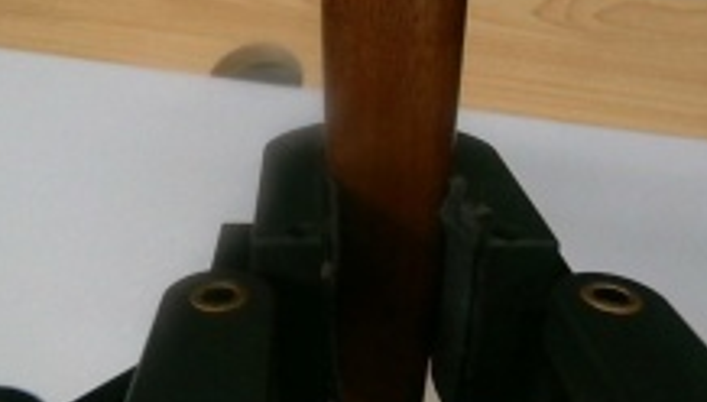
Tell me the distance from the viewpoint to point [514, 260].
7.6cm
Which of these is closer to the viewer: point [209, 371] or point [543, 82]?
point [209, 371]
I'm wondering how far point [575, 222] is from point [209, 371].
24.8cm
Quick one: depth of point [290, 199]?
8.2cm
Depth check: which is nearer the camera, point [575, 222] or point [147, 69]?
point [575, 222]
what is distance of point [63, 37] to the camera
38.9cm
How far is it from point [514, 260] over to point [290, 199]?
2.6cm
